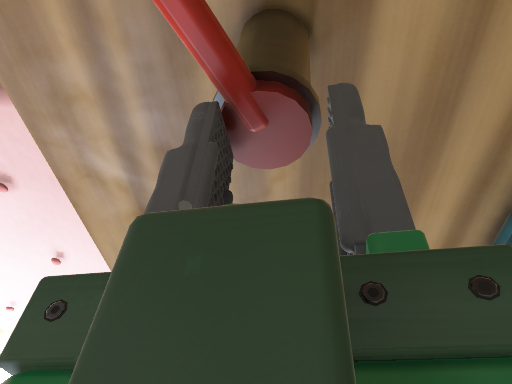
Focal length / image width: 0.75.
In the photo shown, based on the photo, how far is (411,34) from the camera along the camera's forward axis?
0.21 m

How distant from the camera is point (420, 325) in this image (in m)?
0.06

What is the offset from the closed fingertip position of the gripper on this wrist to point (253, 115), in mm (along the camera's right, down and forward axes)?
(-9, -3, -1)

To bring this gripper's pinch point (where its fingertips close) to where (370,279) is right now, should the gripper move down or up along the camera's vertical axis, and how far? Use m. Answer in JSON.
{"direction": "down", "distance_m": 0.043}

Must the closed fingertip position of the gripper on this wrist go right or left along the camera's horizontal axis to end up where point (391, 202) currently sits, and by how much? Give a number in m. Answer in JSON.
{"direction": "right", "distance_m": 0.025}

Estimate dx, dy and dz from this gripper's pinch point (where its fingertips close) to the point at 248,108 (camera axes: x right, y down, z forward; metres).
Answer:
(-0.011, -0.005, -0.003)

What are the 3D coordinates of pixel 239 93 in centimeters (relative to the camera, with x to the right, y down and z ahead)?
(-0.6, -3.8, 14.8)

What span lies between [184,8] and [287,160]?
0.07m

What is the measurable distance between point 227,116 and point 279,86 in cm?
2.4

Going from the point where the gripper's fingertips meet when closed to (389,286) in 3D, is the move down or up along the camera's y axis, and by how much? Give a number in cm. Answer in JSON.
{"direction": "down", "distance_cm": 4.4}

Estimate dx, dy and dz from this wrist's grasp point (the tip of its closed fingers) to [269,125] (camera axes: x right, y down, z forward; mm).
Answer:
(-3, 0, 3)

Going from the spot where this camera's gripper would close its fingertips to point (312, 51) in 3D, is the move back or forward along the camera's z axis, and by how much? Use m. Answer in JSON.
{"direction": "forward", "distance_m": 0.066}

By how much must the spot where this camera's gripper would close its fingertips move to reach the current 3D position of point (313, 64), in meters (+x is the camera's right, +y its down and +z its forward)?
(0.025, -0.047, 0.072)

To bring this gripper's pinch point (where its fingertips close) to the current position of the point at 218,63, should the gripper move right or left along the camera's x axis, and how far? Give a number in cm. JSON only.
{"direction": "left", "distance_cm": 2.2}

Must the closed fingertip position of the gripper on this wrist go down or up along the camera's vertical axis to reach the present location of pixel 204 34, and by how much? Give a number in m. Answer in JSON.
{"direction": "up", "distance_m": 0.027}

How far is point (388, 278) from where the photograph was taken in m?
0.07

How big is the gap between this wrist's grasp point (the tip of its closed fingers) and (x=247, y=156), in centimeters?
2.3

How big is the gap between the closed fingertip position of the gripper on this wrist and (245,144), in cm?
1.8

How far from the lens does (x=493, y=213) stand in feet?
0.99
